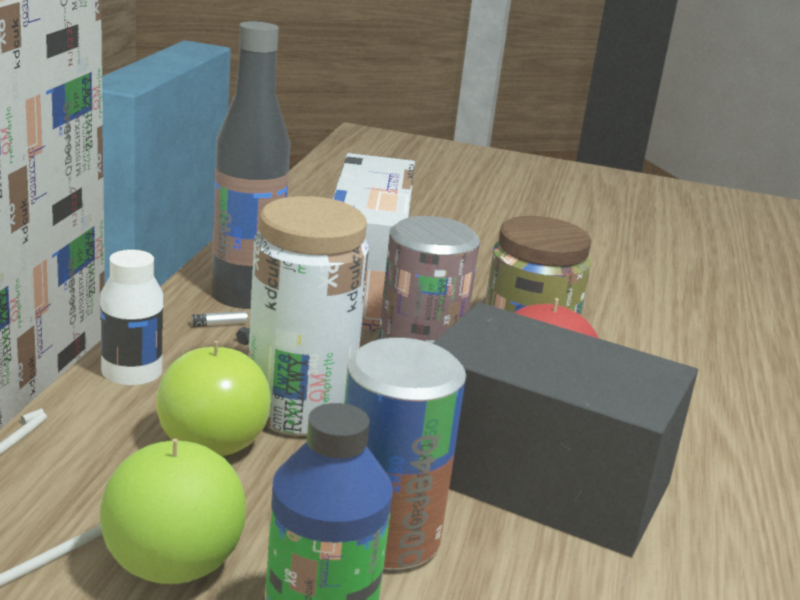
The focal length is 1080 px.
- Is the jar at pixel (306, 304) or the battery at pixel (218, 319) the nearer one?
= jar
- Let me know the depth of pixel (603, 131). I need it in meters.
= 3.183
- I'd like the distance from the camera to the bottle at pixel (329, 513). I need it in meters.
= 0.520
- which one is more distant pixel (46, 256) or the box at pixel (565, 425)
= pixel (46, 256)
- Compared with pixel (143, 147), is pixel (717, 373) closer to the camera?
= yes
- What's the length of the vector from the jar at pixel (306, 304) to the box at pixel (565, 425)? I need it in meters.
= 0.181
